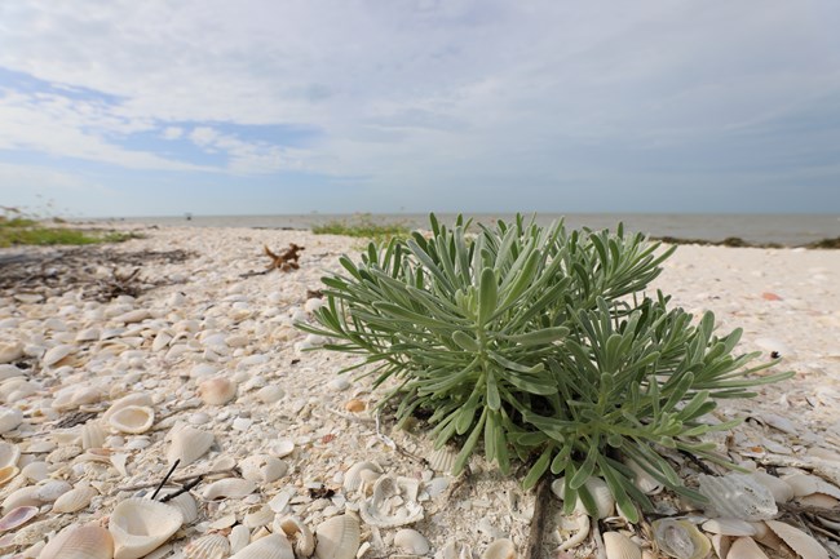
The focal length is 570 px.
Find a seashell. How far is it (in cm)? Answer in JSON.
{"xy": [737, 497], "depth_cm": 39.1}
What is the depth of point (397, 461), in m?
0.46
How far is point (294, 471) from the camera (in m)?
0.46
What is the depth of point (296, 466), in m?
0.46
